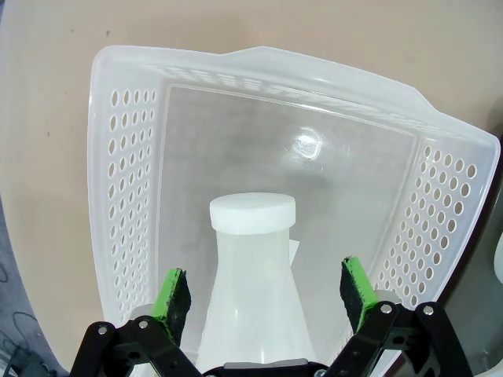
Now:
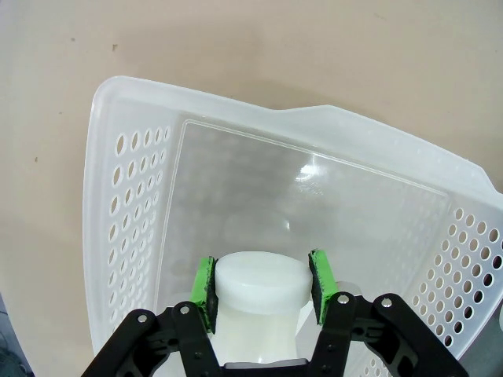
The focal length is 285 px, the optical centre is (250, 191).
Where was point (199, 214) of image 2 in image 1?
[188, 164]
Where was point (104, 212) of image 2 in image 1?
[104, 151]
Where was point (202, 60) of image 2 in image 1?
[180, 34]
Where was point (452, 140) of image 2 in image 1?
[413, 84]
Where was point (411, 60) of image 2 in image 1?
[364, 16]
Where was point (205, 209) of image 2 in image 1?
[192, 159]
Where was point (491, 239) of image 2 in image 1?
[458, 169]
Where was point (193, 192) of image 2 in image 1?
[181, 145]
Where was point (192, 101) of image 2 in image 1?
[163, 57]
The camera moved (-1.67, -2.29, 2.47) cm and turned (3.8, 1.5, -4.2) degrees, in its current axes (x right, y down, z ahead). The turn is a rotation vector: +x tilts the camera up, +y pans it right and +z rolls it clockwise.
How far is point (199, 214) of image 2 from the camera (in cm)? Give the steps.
In image 1: (188, 164)
Lens distortion: small
Without the rotation = (188, 164) rotated by (-3.8, -1.5, 4.2) degrees = (182, 178)
Shift in y = 178 - 214 = -36 px
Pixels from centre = 178 - 191 = -13 px
Depth = (focal length × move down - pixels from centre × move ahead) / shift = (285 × (-2.29) - (-13) × 2.47) / (-36) = (-652.65 - (-32.11)) / (-36) = -620.54 / (-36) = 17.2 cm
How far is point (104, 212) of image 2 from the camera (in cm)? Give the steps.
In image 1: (104, 151)
Lens distortion: too large to triangulate
Depth ≈ 9.2 cm
